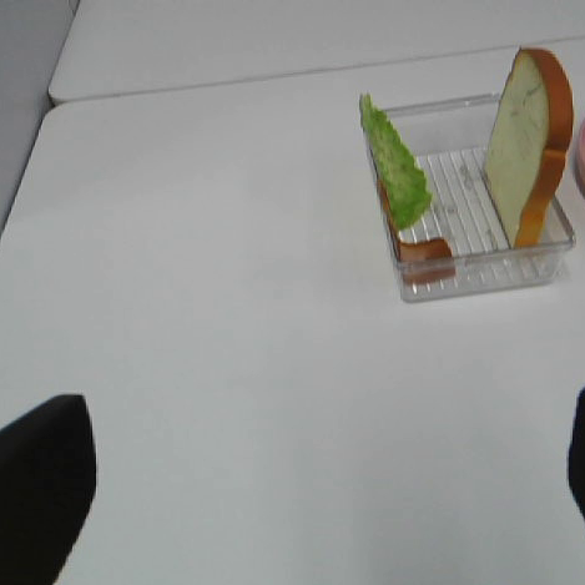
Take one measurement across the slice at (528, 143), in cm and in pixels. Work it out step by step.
True size: about 14.4 cm
Edge pixels: (507, 238), (549, 53)
Size in pixels = sqrt((549 - 507)^2 + (238 - 53)^2) = 190 px
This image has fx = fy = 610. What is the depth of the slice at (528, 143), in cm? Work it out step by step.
Depth = focal length * true size / size in pixels = 610 * 14.4 / 190 = 46.2 cm
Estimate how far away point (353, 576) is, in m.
0.362
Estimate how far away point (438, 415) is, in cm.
42.3
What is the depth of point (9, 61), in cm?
63.7
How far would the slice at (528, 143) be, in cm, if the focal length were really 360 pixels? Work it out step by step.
Depth = focal length * true size / size in pixels = 360 * 14.4 / 190 = 27.3 cm
